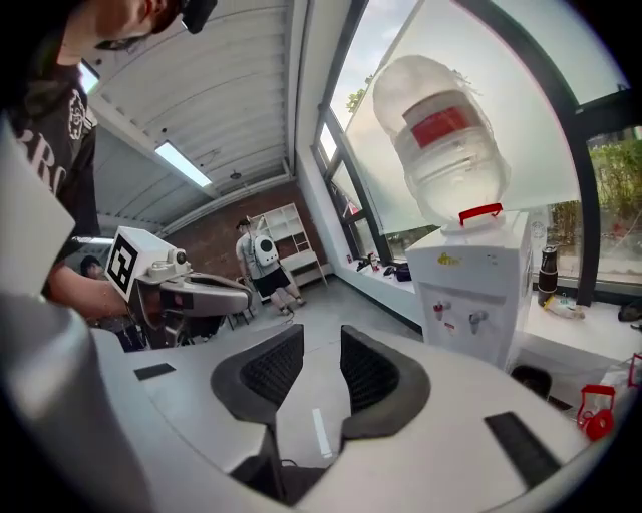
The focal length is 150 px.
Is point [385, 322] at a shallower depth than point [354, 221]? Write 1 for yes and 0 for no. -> 1
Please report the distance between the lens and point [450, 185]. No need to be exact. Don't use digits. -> Twenty-seven centimetres
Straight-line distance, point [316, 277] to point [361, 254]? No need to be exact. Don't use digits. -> One hundred forty-one centimetres
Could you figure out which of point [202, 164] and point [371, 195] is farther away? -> Point [202, 164]
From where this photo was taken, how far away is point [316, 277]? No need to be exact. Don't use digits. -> Three hundred sixty-one centimetres
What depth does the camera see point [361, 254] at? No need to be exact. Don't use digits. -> Two hundred sixty-one centimetres
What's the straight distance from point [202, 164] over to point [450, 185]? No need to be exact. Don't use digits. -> Three hundred twenty centimetres
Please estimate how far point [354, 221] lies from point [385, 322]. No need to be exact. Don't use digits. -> One hundred forty-seven centimetres
